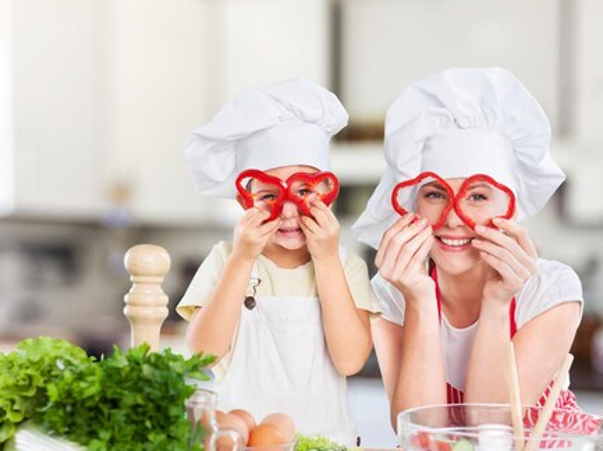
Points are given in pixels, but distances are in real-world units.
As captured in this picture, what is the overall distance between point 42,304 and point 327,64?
144 cm

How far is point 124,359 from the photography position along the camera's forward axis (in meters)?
0.84

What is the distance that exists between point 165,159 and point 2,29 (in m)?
0.85

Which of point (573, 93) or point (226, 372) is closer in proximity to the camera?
point (226, 372)

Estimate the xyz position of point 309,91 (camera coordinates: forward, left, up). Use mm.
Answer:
(1058, -10, 157)

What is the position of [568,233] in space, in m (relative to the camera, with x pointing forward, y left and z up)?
(3.60, -1.08, -0.03)

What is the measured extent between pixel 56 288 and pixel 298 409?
2762 millimetres

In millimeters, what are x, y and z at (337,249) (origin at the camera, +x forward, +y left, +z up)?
(1029, -42, -28)

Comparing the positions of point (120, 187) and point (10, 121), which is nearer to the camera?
point (10, 121)

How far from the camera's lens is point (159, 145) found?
348 centimetres

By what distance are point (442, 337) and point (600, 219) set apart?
92.6 inches

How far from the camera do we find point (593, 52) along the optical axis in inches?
126

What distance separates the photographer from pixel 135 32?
3400mm

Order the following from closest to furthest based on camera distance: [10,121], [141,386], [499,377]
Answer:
1. [141,386]
2. [499,377]
3. [10,121]

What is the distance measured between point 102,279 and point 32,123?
1158 mm

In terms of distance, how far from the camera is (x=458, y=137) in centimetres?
103

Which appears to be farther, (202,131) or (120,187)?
(120,187)

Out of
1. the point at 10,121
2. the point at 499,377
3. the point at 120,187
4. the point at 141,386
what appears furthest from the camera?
the point at 120,187

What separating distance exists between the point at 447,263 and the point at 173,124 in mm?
2612

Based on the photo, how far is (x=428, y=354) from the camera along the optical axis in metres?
1.00

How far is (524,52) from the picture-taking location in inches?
129

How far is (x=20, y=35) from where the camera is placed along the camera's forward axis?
287 cm

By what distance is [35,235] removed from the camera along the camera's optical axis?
354 centimetres
